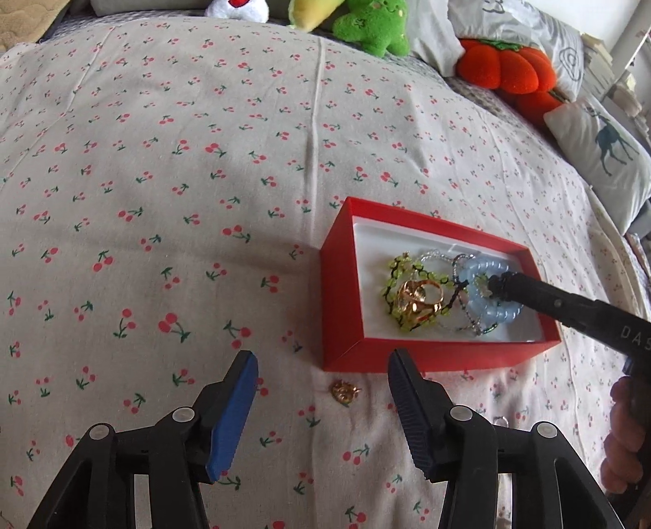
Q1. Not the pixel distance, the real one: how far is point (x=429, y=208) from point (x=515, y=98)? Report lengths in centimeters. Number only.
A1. 71.9

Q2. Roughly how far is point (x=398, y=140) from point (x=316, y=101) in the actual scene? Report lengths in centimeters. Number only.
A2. 10.4

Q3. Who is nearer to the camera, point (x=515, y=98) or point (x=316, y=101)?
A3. point (x=316, y=101)

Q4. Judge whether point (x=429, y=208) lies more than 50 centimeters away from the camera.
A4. No

